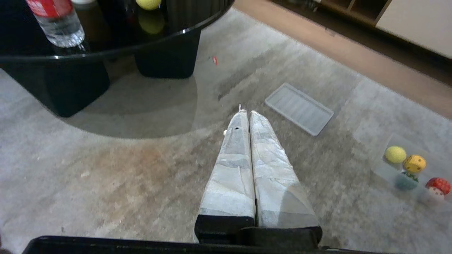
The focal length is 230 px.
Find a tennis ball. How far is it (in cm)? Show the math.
Location: (396, 153)
Edge pixels: (395, 145), (395, 163)
Span in the image = 163 − 145 = 18 px
Physical span ≈ 6.7 cm
Distance from the camera = focal length × physical span ÷ span in the image = 230 × 6.7 ÷ 18 = 85.6 cm
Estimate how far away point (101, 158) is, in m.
0.79
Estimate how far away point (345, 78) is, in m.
1.20
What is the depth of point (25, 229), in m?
0.64
